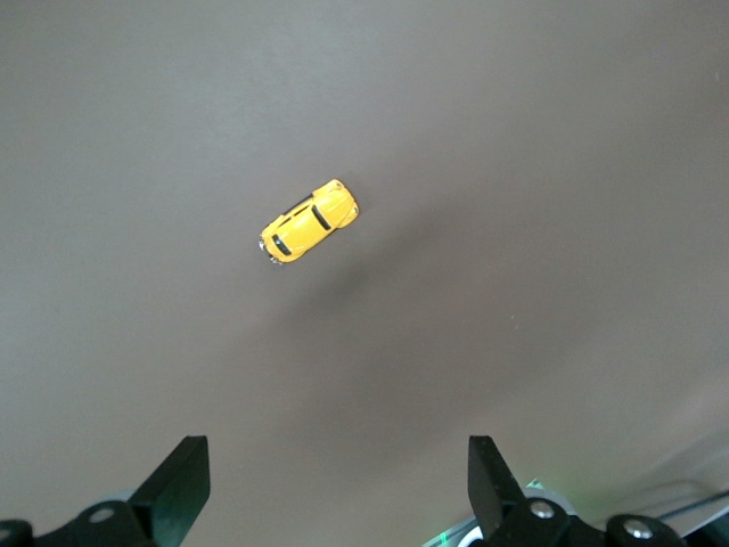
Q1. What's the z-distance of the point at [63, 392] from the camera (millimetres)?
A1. 504 mm

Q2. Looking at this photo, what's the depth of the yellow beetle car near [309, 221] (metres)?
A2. 0.446 m

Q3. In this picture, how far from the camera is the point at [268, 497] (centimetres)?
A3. 58.2 cm

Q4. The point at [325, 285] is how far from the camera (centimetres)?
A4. 50.0 cm

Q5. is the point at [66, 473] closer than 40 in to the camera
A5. yes

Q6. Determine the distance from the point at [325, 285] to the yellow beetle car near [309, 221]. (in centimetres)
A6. 8.5 cm

